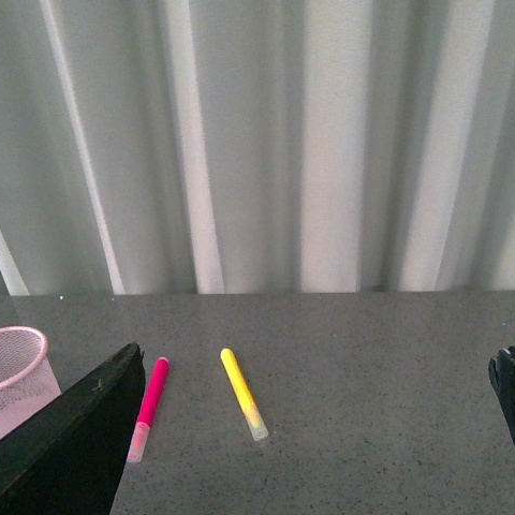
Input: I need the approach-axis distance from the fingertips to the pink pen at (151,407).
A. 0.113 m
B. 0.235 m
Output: B
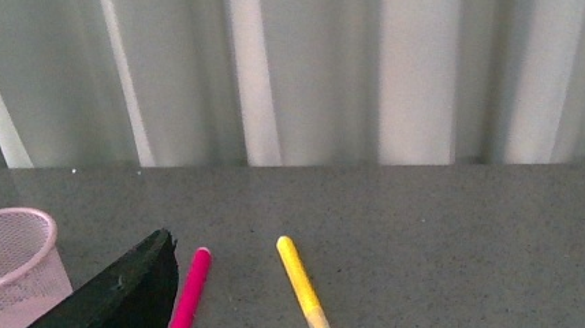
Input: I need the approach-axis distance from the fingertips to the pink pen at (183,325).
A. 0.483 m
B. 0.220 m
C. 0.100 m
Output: B
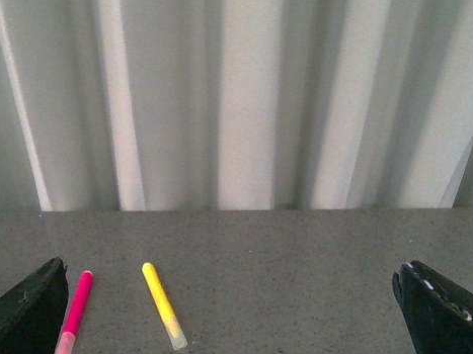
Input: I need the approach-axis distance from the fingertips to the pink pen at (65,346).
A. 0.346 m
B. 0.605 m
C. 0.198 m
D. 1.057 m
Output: C
